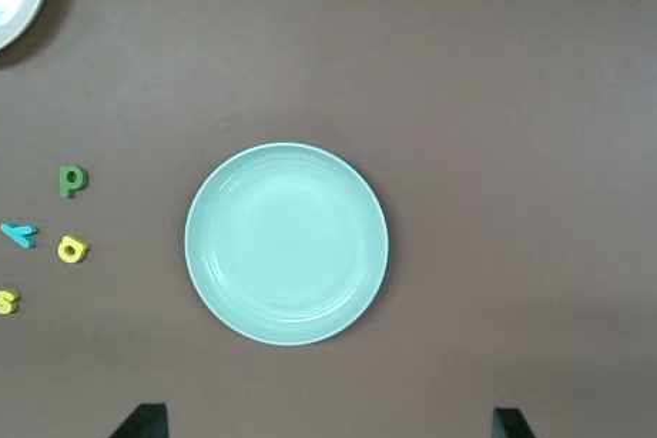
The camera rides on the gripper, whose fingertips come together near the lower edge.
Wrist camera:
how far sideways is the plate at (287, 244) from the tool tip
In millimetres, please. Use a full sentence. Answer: The left-right offset of the plate at (287, 244) with respect to the end effector is 70 millimetres left.
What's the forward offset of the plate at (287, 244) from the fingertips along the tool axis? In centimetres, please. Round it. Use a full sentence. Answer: The approach-axis offset between the TCP and the plate at (287, 244) is 39 centimetres.
